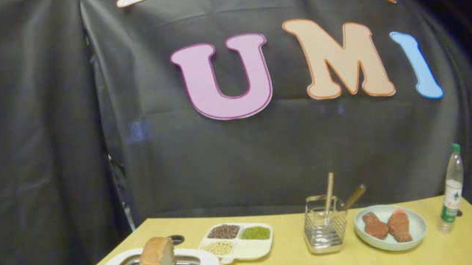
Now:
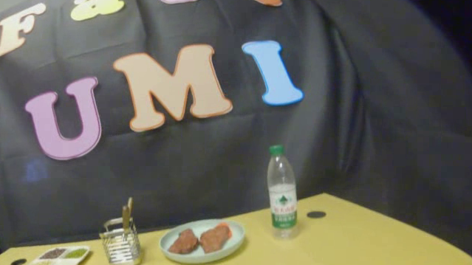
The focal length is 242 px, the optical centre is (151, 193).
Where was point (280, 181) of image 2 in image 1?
[455, 178]
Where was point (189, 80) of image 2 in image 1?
[358, 55]
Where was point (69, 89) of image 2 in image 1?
[229, 43]
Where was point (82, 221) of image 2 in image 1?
[240, 192]
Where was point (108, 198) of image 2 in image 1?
[273, 169]
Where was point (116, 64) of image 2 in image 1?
[284, 25]
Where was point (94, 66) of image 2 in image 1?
[255, 24]
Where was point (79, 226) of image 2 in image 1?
[235, 197]
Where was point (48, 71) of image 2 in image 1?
[197, 23]
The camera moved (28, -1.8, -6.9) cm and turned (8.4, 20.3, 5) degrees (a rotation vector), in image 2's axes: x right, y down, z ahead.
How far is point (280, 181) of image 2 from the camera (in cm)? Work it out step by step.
Same point in image 1: (455, 178)
Lens distortion: too large to triangulate
Estimated depth ≈ 46.3 cm
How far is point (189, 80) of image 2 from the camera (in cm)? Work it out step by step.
Same point in image 1: (358, 55)
Lens distortion: too large to triangulate
Estimated depth ≈ 77.1 cm
